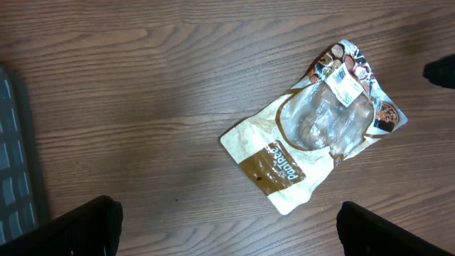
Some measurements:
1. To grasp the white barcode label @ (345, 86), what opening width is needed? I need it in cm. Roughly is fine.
approx. 5 cm
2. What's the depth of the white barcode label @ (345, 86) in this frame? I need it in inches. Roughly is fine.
approx. 13 in
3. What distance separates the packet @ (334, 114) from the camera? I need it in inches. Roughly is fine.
approx. 13 in
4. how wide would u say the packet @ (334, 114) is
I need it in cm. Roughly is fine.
approx. 12 cm
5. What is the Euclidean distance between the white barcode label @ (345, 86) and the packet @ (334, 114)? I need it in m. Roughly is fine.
approx. 0.04 m
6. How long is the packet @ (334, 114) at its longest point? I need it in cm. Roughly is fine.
approx. 23 cm
